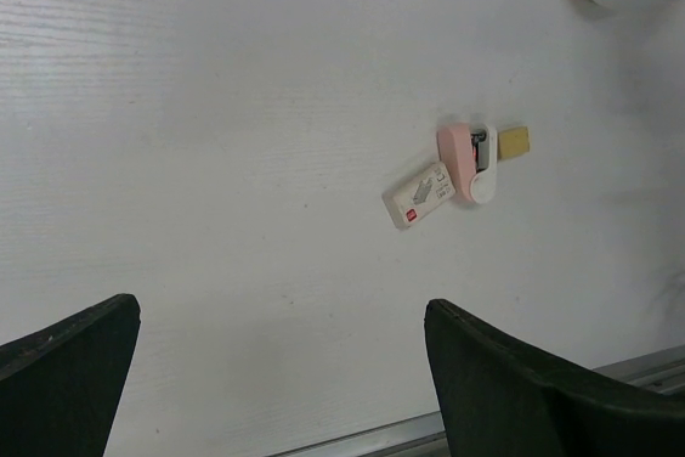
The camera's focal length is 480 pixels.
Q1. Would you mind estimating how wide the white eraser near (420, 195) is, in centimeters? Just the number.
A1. 3.1

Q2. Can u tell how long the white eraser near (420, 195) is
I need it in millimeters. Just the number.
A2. 56

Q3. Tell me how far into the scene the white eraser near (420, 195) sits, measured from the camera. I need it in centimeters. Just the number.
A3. 36.8

